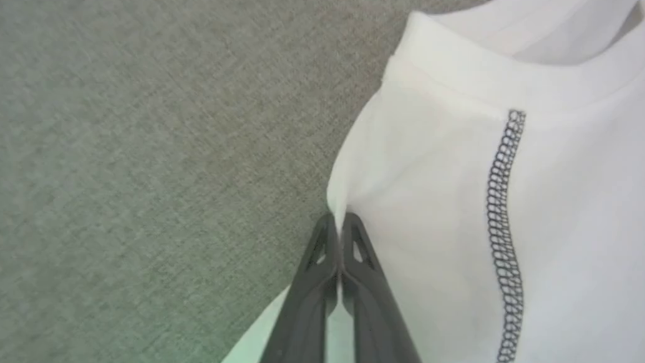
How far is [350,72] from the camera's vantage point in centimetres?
11.8

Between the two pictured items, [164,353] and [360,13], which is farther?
[360,13]

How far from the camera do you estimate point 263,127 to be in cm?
11.2

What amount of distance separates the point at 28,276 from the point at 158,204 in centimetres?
4.5

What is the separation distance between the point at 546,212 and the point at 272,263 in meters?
0.103

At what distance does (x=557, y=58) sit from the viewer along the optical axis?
0.122m

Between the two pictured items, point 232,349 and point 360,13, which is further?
point 360,13

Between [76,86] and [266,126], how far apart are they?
6.7 centimetres

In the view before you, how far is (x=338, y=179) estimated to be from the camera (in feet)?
0.352

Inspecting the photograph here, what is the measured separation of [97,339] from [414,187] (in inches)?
4.48

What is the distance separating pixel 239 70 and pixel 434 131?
7.6 cm

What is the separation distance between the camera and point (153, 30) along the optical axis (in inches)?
4.60

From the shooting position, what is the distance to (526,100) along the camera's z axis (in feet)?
0.384

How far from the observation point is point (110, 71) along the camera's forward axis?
11.4cm

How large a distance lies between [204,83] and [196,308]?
0.077m

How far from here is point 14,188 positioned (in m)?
0.106

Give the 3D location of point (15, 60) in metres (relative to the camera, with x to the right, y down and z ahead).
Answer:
(-0.109, -0.043, 0.113)

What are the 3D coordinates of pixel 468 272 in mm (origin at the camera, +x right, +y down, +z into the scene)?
(51, 32, 105)

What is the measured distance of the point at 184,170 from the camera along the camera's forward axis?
4.28 inches

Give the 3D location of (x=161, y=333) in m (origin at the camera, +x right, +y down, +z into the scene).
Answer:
(-0.051, 0.048, 0.101)
